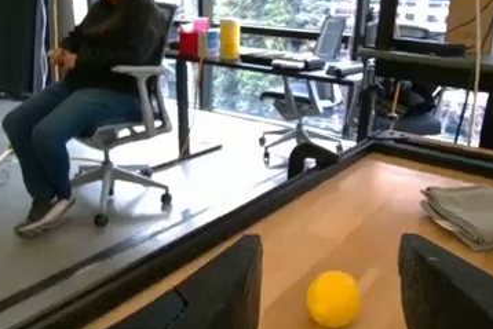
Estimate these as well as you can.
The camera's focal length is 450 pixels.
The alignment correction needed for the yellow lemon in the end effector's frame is 2.4 cm to the right and 14.7 cm down.
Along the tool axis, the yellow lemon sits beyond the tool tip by 20.4 cm.
